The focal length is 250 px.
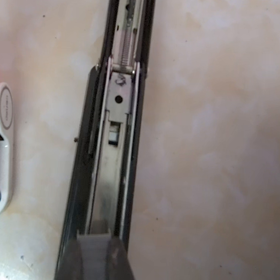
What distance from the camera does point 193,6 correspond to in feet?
0.52

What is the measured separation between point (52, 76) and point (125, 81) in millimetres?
48

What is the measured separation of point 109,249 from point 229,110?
10.7 cm

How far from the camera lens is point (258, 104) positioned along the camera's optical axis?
6.41 inches

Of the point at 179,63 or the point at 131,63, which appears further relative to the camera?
the point at 179,63

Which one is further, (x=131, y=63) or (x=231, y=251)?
(x=231, y=251)

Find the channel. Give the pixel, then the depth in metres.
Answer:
(108, 181), 0.117 metres

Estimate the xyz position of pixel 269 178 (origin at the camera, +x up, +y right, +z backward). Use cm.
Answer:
(-1.9, 7.0, -16.2)

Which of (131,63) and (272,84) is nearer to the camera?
(131,63)

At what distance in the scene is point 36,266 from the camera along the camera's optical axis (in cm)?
13.2

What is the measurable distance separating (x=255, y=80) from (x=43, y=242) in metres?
0.15

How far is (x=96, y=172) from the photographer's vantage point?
0.12 metres

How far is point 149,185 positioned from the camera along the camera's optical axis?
0.482 ft

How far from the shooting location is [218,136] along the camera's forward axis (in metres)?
0.16

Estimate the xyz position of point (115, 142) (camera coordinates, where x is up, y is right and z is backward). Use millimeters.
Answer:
(-1, -12, -118)

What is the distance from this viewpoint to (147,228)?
146mm

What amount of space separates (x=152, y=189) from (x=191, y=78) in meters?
0.07

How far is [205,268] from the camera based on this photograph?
0.496 ft
